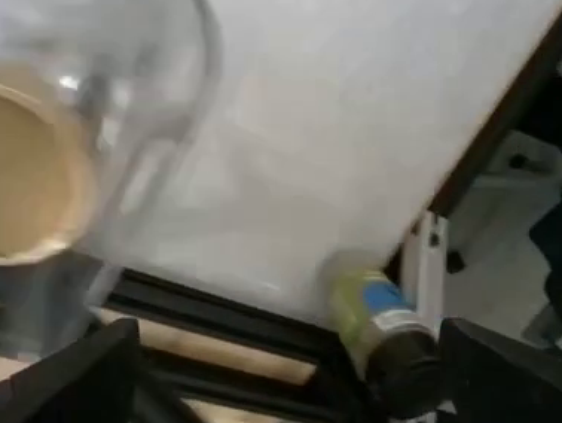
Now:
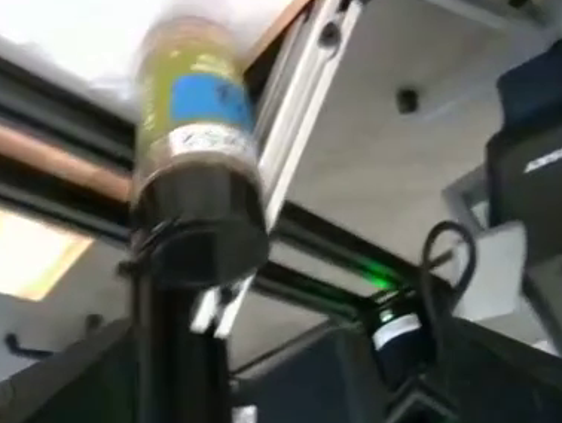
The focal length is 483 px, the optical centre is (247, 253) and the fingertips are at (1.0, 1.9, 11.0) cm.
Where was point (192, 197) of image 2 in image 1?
[405, 352]
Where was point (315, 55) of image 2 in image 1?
[430, 253]
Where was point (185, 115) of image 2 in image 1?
[377, 307]
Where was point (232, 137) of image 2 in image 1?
[410, 313]
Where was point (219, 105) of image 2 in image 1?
[393, 297]
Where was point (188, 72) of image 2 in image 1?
[365, 282]
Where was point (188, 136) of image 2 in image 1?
[385, 318]
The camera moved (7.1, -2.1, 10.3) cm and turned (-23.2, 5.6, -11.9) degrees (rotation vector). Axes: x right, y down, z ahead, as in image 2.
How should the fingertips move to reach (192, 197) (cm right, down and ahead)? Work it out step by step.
In image 1: (405, 352)
Lens distortion: small
Corrected for the turn = (405, 352) rotated by (23.2, -5.6, 11.9) degrees = (350, 180)
Parallax in x = 350 - 192 = 158 px
Pixels from centre = 350 - 247 = 103 px
Depth = (focal length * move right - pixels from centre * move ahead) / parallax = (483 * 7.1 - 103 * 10.3) / 158 = (3429.3 - 1060.9) / 158 = 2368.4 / 158 = 15.0 cm
Right of the camera = (x - centre x) * depth / focal length = (192 - 247) * 15.0 / 483 = -1.7 cm
Down from the camera = (y - centre y) * depth / focal length = (197 - 253) * 15.0 / 483 = -1.7 cm
Offset = (right, down, depth) - fingertips = (-1.7, -1.7, 15.0) - (1.0, 1.9, 11.0) = (-2.7, -3.6, 4.0) cm
Would closing now pinch that exact spot? no
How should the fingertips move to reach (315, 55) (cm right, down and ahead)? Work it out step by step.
In image 1: (430, 253)
Lens distortion: small
Corrected for the turn = (430, 253) rotated by (23.2, -5.6, 11.9) degrees = (405, 87)
Parallax in x = 405 - 315 = 90 px
Pixels from centre = 405 - 247 = 158 px
Depth = (focal length * move right - pixels from centre * move ahead) / parallax = (483 * 7.1 - 158 * 10.3) / 90 = (3429.3 - 1627.4) / 90 = 1801.9 / 90 = 20.0 cm
Right of the camera = (x - centre x) * depth / focal length = (315 - 247) * 20.0 / 483 = 2.8 cm
Down from the camera = (y - centre y) * depth / focal length = (55 - 253) * 20.0 / 483 = -8.2 cm
Offset = (right, down, depth) - fingertips = (2.8, -8.2, 20.0) - (1.0, 1.9, 11.0) = (1.8, -10.1, 9.0) cm
Would closing now pinch that exact spot? no
